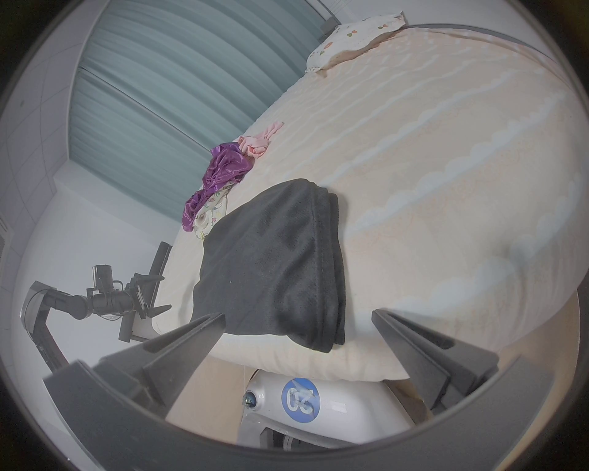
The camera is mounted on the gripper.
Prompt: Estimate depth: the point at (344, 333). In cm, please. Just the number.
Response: 10

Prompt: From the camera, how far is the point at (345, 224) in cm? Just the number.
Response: 14

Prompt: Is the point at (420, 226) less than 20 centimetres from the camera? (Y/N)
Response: Y.

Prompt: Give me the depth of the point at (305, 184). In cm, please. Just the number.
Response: 16

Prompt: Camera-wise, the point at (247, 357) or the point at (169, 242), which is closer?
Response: point at (247, 357)

